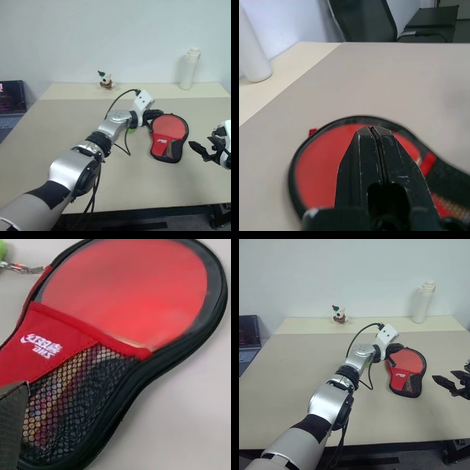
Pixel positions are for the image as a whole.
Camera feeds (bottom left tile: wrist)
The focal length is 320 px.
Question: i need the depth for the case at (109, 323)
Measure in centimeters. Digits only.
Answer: 26.4

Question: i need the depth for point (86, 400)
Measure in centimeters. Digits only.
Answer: 22.1

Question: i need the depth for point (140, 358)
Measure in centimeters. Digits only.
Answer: 24.1

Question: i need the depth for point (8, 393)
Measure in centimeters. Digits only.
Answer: 8.4

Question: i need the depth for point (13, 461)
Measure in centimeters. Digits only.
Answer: 8.7

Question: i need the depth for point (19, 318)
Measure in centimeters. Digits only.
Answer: 28.0

